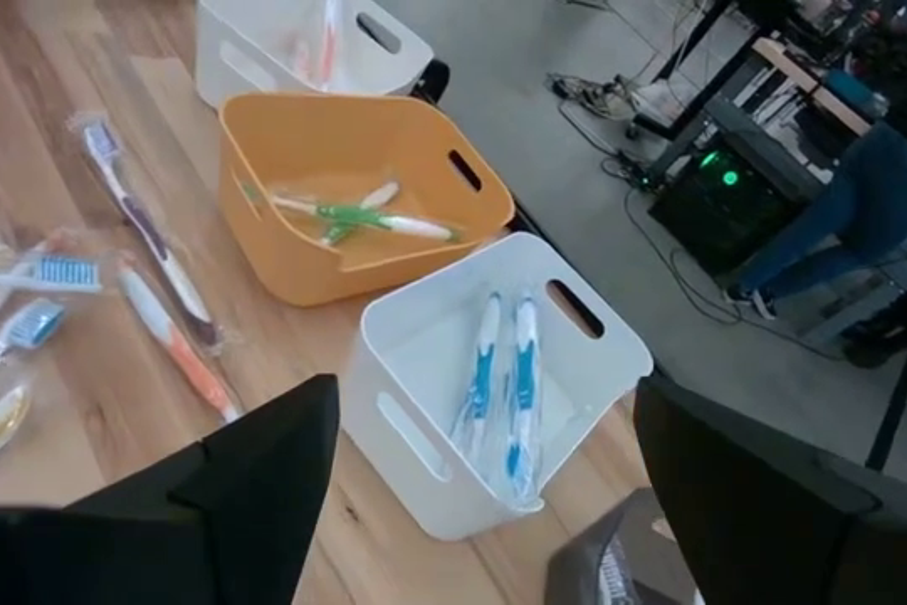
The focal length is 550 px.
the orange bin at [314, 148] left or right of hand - left
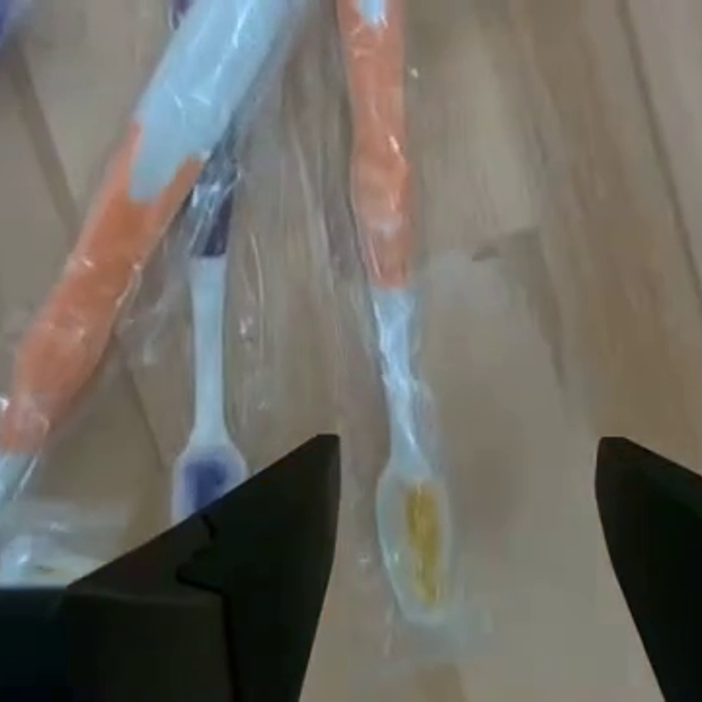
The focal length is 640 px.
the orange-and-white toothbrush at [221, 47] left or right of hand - left
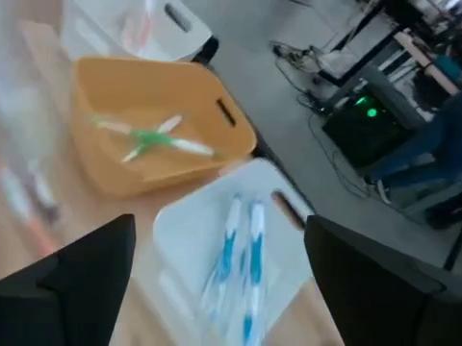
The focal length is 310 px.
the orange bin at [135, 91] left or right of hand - left
